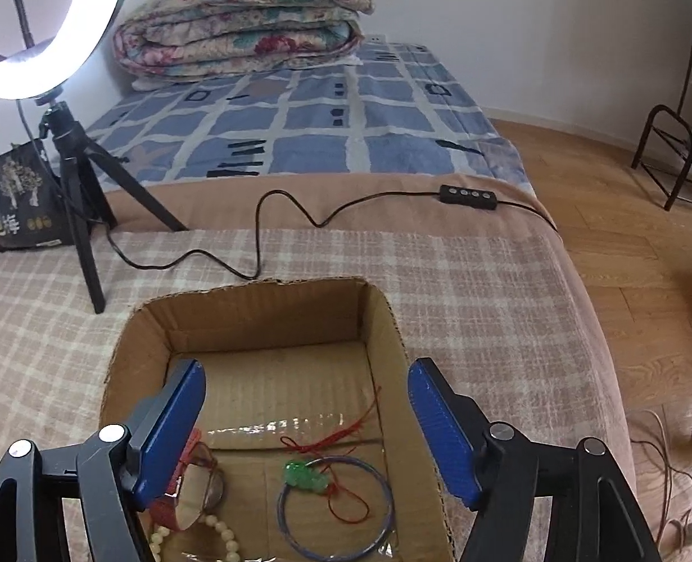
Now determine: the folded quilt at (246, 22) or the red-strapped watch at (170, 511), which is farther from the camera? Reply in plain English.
The folded quilt is further away.

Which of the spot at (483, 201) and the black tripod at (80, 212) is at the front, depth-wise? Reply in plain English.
It looks like the black tripod at (80, 212) is nearer.

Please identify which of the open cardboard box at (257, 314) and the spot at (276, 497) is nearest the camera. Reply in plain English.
The spot at (276, 497) is in front.

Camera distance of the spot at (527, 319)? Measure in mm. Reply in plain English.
I'd estimate 266 millimetres.

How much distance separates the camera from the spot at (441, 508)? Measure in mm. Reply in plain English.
Close to 128 millimetres.

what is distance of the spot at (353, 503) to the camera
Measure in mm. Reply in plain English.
I'd say 179 millimetres.

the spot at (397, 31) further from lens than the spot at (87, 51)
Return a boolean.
True

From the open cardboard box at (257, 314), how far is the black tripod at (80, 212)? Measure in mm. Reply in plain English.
Estimated: 198 millimetres.

